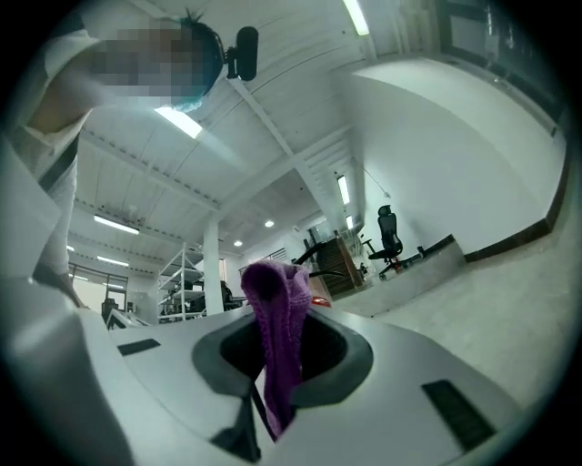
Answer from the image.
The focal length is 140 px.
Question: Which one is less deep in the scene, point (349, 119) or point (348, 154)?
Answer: point (349, 119)

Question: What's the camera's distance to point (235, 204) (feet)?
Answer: about 9.2 feet

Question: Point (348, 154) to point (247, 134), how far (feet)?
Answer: about 7.2 feet

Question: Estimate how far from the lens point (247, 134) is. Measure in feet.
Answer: about 6.2 feet

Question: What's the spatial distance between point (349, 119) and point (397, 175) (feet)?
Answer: about 4.2 feet

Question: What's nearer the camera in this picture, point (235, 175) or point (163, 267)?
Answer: point (235, 175)

